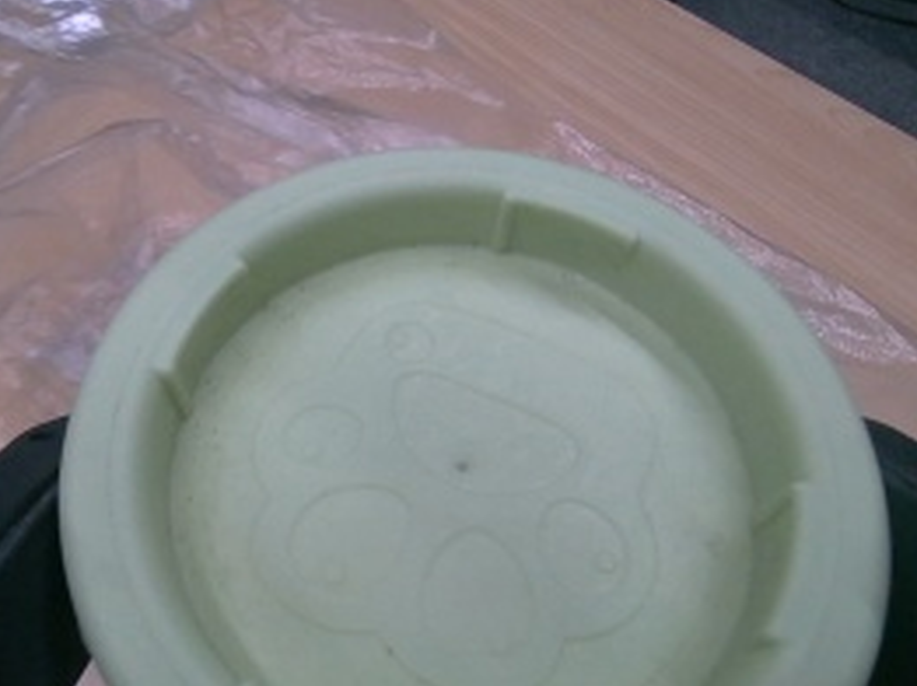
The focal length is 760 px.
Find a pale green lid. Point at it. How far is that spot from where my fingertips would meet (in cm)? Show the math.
Where the fingertips would meet: at (433, 428), depth ≈ 11.2 cm
Pale green lid: at (474, 505), depth ≈ 7.8 cm
Ahead = object depth - fingertip depth = 7.8 - 11.2 = -3.4 cm
Right of the fingertips ≈ 0.1 cm
Down from the fingertips ≈ 0.6 cm
Straight-line distance = sqrt(ahead^2 + right^2 + down^2) = sqrt((-3.4)^2 + 0.1^2 + 0.6^2) = 3.5 cm
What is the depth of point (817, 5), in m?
1.457
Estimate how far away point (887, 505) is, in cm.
7.5
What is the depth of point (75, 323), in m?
0.289
